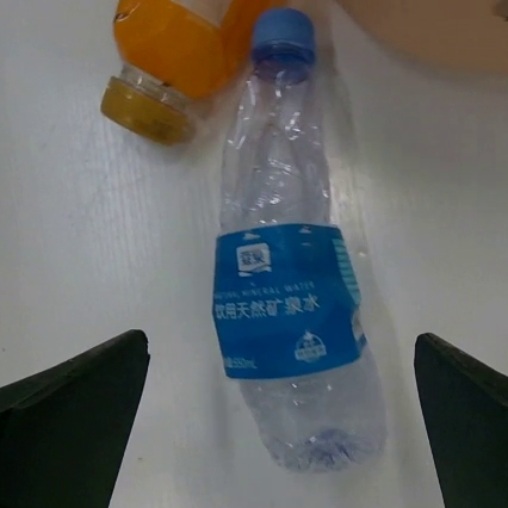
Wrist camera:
Determine the axial distance between the fingertips and the orange-filled bottle at pixel [181, 47]. I need it in cm. No need to be exact. -> 14 cm ahead.
Determine the axial distance between the fingertips and the blue-labelled bottle at pixel [298, 357]. I need it in cm. No need to be exact. -> 2 cm ahead.
How far sideways must you move the gripper to be aligned with the orange-filled bottle at pixel [181, 47]? I need it in cm. No need to be exact. -> 5 cm to the left, approximately.
Gripper aimed at the blue-labelled bottle at pixel [298, 357], within 3 cm? Write 1 for yes and 0 for no. -> 0
